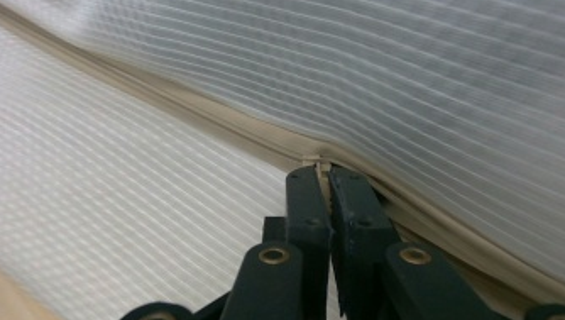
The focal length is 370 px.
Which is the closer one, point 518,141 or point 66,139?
point 518,141

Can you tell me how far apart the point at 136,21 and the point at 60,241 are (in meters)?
0.10

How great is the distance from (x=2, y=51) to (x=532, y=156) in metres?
0.23

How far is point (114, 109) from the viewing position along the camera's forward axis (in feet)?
0.55

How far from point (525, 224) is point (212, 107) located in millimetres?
109

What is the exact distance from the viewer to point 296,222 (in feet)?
0.24

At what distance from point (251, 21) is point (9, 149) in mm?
136

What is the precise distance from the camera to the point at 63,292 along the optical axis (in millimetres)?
147

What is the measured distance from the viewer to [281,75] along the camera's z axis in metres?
0.12

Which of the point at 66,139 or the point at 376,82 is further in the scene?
the point at 66,139

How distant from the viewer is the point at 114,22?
0.499ft

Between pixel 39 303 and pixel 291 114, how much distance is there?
0.510 ft

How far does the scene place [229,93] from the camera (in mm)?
135

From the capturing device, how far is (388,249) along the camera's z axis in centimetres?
6.8

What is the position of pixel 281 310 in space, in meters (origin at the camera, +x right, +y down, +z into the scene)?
(0.000, 0.023, 0.055)

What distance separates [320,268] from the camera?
0.07 metres

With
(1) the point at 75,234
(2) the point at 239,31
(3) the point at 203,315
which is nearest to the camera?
(3) the point at 203,315

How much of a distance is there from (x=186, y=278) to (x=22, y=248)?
8.9cm

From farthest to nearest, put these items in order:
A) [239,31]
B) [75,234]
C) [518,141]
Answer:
[75,234]
[239,31]
[518,141]

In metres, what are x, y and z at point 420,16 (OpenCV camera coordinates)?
(0.036, -0.037, 0.096)

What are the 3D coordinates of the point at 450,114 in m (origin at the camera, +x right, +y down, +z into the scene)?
(0.043, -0.011, 0.092)

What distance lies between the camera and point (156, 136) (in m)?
0.15

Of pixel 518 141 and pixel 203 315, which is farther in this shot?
pixel 518 141
